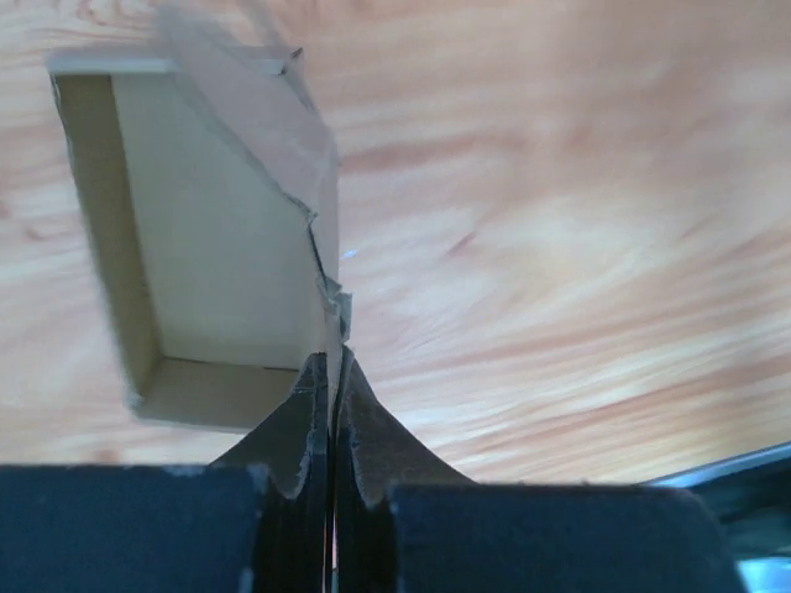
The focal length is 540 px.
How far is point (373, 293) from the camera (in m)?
0.344
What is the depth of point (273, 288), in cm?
32.2
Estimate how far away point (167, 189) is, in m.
0.310
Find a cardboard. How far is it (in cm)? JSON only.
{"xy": [205, 157], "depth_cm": 30.7}
